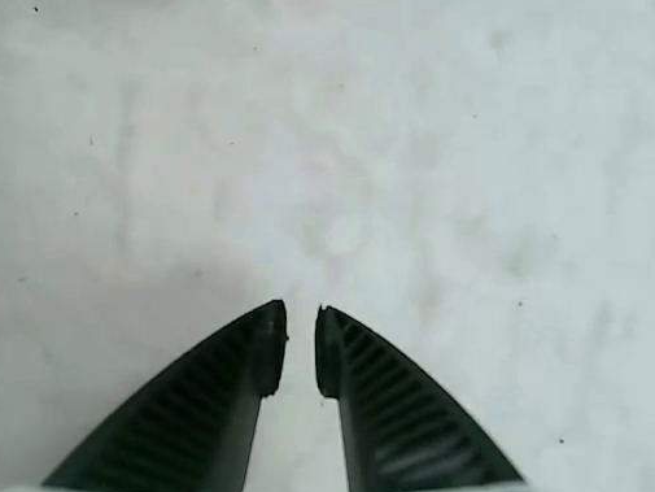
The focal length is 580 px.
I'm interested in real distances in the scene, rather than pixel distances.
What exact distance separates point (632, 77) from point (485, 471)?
0.622 feet

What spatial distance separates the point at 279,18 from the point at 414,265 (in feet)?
0.30

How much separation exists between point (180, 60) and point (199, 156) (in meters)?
0.03

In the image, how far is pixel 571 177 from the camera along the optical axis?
20.5cm

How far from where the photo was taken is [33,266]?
0.16m

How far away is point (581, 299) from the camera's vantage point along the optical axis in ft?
0.63

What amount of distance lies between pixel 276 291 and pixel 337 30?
9.2 cm

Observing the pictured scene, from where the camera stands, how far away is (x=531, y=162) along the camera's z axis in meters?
0.20

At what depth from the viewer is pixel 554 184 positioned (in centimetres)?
20.3

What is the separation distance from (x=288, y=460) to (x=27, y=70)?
133 millimetres

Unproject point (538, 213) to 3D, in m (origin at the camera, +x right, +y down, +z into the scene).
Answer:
(0.071, -0.011, 0.198)

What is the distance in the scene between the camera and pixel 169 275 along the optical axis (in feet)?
0.54

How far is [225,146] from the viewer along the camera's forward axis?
0.18 metres

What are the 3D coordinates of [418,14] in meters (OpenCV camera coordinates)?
(0.032, -0.081, 0.207)

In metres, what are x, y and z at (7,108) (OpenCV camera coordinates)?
(-0.090, -0.039, 0.166)

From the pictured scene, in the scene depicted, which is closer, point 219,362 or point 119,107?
point 219,362

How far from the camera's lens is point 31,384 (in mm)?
149

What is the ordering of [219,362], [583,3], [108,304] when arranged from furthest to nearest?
[583,3]
[108,304]
[219,362]

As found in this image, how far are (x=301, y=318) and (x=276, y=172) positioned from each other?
4.6cm

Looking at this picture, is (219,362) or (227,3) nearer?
(219,362)

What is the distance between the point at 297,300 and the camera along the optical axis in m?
0.17

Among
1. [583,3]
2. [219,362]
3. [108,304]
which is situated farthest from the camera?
[583,3]
